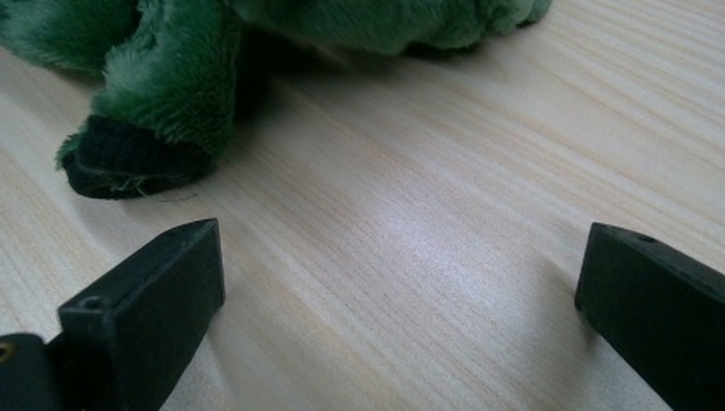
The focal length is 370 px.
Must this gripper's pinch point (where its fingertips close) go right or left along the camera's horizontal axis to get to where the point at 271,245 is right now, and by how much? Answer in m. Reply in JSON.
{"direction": "left", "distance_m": 0.035}

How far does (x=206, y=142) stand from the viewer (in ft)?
0.348

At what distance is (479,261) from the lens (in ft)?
0.343

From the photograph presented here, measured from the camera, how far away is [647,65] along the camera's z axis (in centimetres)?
13.8

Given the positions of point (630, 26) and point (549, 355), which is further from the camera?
point (630, 26)

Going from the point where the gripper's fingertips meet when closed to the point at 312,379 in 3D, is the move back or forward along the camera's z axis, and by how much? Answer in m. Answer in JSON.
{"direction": "back", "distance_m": 0.022}

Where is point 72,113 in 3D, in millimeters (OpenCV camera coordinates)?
(-101, -32, 128)

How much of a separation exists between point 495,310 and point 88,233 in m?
0.118

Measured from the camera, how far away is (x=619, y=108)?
12.9cm

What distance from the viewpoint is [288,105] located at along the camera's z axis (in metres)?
0.129

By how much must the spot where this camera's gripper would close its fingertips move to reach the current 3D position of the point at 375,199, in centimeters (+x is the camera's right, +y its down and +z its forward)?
(-0.5, -0.8, 0.1)

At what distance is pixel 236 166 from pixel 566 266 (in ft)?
0.337

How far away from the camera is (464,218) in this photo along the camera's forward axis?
110 mm

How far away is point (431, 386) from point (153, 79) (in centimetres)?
10.3

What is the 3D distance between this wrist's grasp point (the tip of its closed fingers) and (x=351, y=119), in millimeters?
41

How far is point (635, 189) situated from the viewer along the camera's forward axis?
0.377 feet

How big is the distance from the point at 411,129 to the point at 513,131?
3.5cm

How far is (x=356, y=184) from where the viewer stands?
0.115 m

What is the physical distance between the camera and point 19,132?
0.125 m

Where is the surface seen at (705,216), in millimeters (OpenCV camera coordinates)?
(103, 3, 111)

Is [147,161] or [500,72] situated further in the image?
[500,72]

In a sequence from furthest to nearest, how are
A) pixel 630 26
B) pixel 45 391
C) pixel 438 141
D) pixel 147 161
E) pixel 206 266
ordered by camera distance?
1. pixel 630 26
2. pixel 438 141
3. pixel 147 161
4. pixel 206 266
5. pixel 45 391

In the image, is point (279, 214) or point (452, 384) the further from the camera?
point (279, 214)

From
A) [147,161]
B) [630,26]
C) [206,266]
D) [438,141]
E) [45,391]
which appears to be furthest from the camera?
[630,26]

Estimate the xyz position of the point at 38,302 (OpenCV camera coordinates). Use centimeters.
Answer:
(-8.7, 2.6, 9.9)

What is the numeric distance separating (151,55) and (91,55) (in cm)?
4.2

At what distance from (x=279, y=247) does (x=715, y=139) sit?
146 mm
